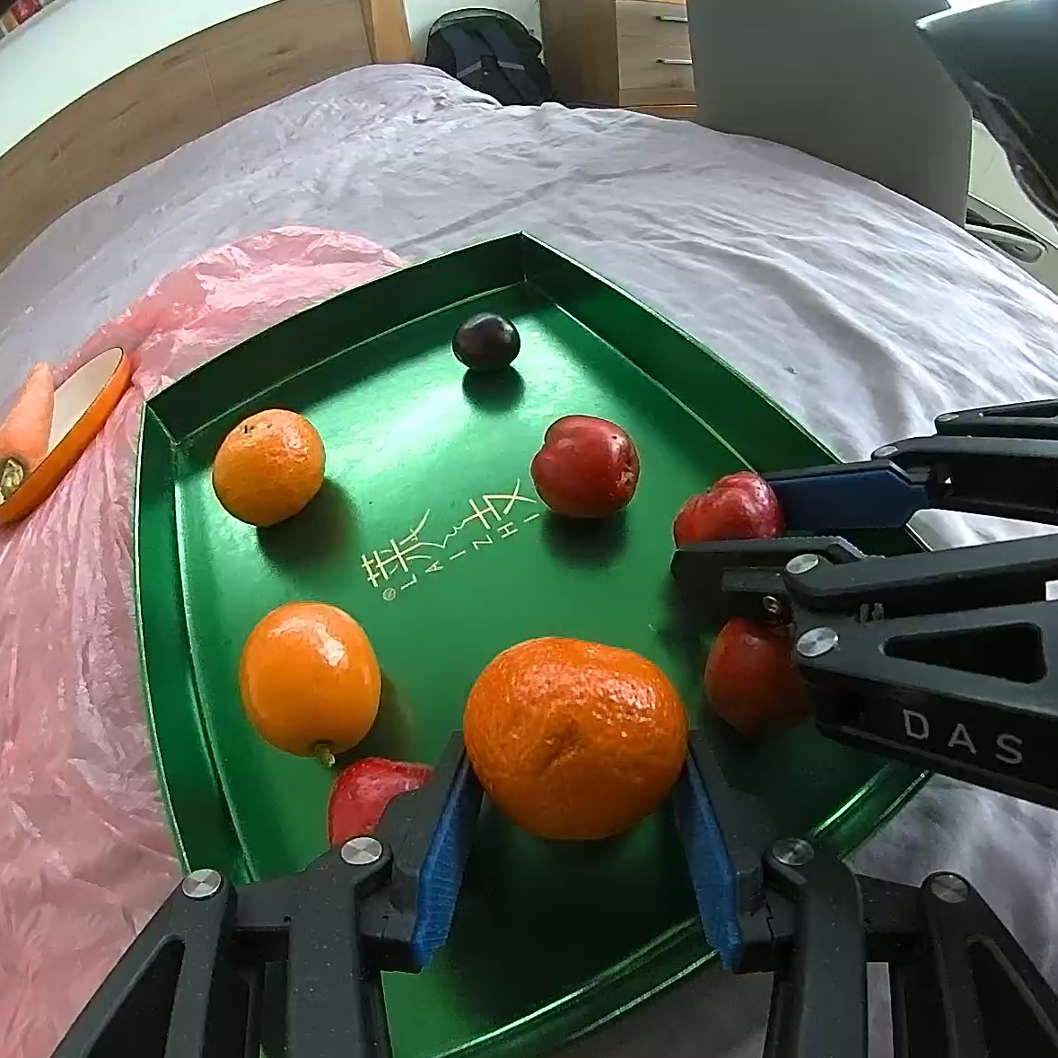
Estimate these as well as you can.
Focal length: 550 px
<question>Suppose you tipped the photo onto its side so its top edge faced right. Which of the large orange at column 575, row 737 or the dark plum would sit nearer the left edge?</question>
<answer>The large orange.</answer>
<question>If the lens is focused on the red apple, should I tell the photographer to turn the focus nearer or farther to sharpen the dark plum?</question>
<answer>Farther.</answer>
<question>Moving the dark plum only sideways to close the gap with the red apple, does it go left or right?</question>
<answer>Right.</answer>
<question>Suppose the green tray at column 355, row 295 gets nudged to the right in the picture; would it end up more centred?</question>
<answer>Yes.</answer>
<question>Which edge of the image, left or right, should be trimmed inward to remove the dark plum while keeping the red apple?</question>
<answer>Left.</answer>
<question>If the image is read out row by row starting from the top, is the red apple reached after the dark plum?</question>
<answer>Yes.</answer>
